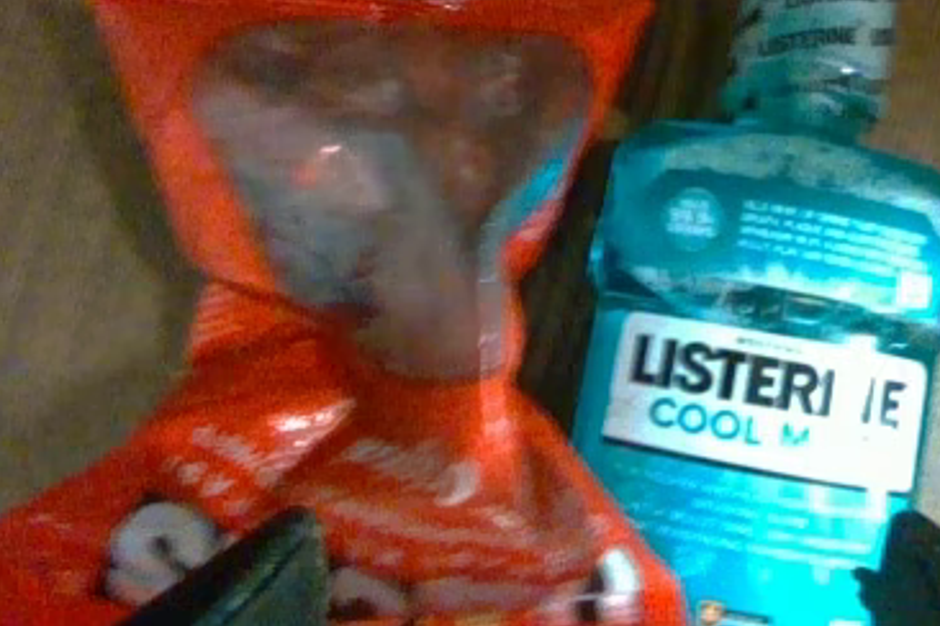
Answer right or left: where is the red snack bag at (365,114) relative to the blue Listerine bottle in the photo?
left
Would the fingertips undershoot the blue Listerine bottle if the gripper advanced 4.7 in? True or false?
false
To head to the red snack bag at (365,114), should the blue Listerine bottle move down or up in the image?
up
